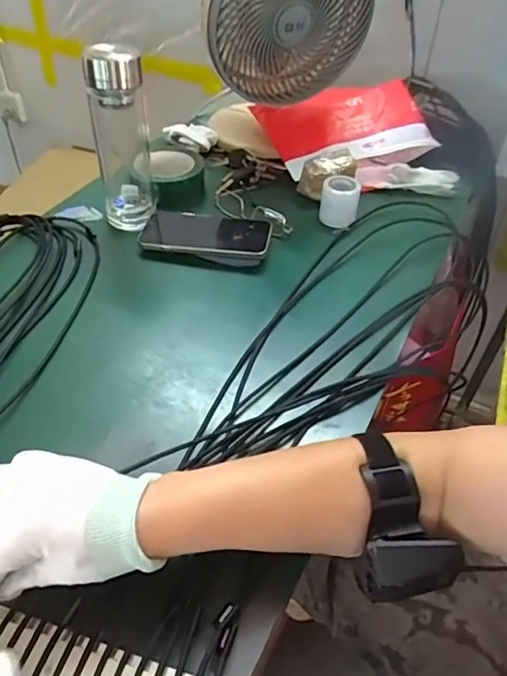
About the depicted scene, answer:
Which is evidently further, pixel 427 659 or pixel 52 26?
pixel 52 26

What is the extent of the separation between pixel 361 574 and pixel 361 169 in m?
0.583

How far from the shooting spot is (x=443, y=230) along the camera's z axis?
2.236 feet

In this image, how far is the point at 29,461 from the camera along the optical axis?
35.5 centimetres

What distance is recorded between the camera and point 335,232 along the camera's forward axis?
2.275 feet

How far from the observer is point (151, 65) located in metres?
1.277

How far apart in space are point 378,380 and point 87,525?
295 mm

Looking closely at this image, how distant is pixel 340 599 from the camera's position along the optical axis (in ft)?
1.487

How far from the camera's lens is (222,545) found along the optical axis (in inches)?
13.66

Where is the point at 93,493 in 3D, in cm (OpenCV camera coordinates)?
(-10.4, 10.1, 33.9)

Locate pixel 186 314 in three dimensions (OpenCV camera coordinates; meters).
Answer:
(-0.074, -0.026, 0.570)

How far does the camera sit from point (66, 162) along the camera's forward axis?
124.9cm

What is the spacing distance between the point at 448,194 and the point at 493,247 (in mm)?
412

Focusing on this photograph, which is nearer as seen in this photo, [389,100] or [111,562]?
[111,562]

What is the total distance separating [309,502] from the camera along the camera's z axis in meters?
0.359

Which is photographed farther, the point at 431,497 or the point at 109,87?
the point at 109,87

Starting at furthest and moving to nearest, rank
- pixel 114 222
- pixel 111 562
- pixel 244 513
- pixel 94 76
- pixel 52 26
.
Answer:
pixel 52 26
pixel 114 222
pixel 94 76
pixel 244 513
pixel 111 562

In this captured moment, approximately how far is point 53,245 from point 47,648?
1.504ft

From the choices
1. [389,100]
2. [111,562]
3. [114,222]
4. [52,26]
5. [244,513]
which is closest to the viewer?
[111,562]

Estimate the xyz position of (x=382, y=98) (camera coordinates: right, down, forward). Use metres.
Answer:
(0.201, -0.374, 0.813)

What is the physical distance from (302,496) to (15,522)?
0.599ft

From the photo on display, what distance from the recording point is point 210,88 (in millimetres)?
1228

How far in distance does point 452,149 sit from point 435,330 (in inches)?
11.87
